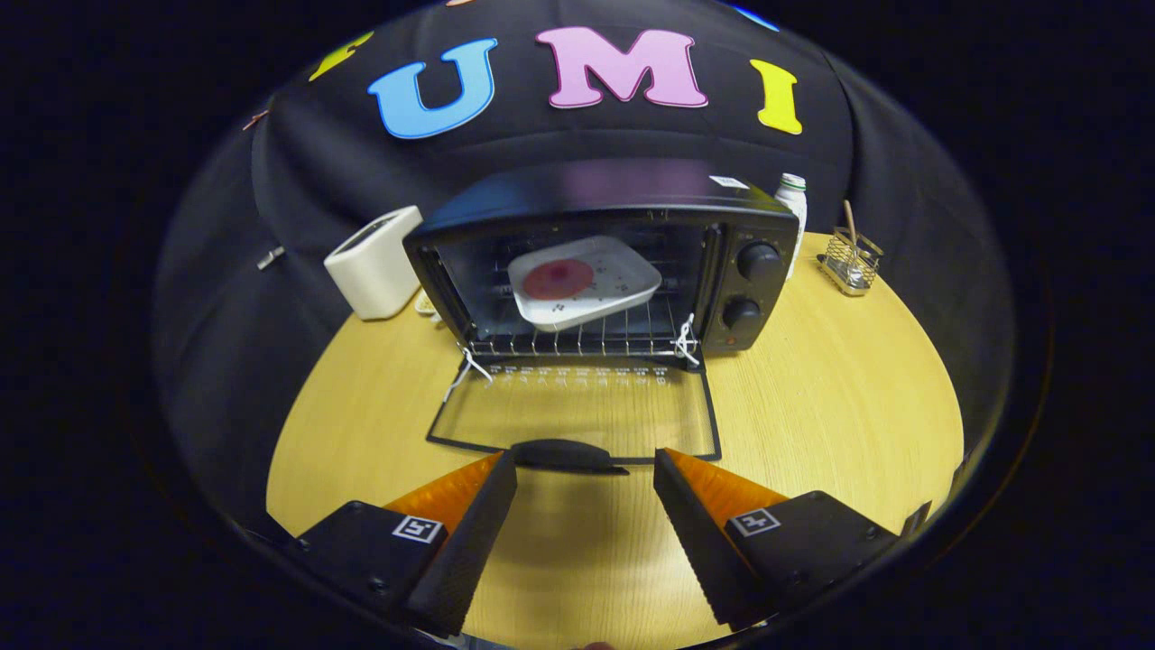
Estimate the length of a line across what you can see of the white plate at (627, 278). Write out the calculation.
True size ≈ 14.8 cm
Edges: (515, 298), (650, 264)
Size in pixels = √((650 - 515)² + (298 - 264)²) = 139 px
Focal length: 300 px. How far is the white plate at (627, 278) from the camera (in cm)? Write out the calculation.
Depth = focal length · true size / size in pixels = 300 · 14.8 / 139 = 31.9 cm
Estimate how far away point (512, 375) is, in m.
0.320
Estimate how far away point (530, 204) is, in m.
0.203
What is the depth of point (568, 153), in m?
0.522
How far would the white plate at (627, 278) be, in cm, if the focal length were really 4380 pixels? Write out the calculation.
Depth = focal length · true size / size in pixels = 4380 · 14.8 / 139 = 466.4 cm
